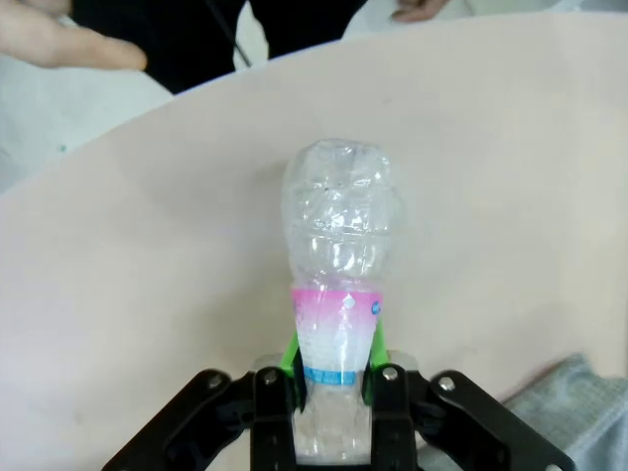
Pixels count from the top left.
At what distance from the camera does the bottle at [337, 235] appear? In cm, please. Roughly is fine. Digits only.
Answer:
11
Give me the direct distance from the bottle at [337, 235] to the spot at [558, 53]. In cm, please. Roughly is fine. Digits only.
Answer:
28
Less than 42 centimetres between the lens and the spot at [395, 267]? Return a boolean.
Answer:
True
